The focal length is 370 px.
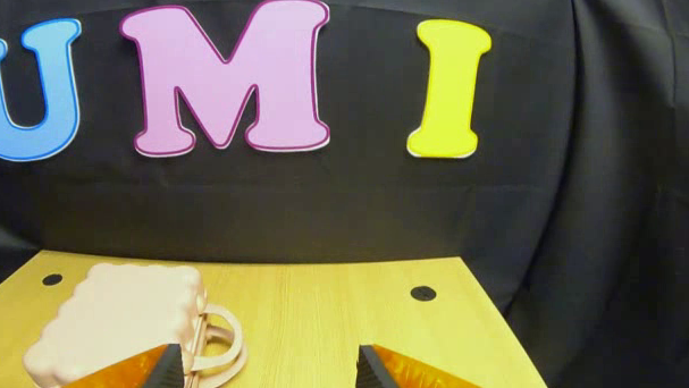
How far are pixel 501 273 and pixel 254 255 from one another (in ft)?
2.097

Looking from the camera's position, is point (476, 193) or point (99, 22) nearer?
point (99, 22)

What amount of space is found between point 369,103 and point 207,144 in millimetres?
306

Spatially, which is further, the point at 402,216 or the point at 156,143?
the point at 402,216

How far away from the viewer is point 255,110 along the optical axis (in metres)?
0.603

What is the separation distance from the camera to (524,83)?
683 mm

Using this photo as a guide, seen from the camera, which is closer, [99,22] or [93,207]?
[99,22]

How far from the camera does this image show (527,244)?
0.860 metres

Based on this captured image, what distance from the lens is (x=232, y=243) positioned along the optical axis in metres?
0.754

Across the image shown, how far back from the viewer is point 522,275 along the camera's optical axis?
900 millimetres

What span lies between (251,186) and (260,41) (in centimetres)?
30.7

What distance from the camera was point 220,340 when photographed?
0.561 meters

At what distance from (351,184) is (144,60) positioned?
1.526ft

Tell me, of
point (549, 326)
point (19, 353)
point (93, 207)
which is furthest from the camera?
point (549, 326)

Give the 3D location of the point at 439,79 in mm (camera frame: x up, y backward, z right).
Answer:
(239, -646, 190)

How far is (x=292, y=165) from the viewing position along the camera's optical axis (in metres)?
0.666

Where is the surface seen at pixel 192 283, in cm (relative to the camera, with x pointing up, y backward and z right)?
(-16.5, -52.9, -23.7)

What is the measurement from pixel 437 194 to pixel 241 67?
1.578 ft

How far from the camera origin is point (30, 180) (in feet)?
1.848

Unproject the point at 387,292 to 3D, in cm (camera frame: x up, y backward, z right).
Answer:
(-23.1, -74.0, 9.8)

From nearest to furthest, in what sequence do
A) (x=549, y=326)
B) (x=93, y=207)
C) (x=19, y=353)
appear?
(x=19, y=353), (x=93, y=207), (x=549, y=326)

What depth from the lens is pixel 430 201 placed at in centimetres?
76.3

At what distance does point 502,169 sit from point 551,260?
31.8 centimetres
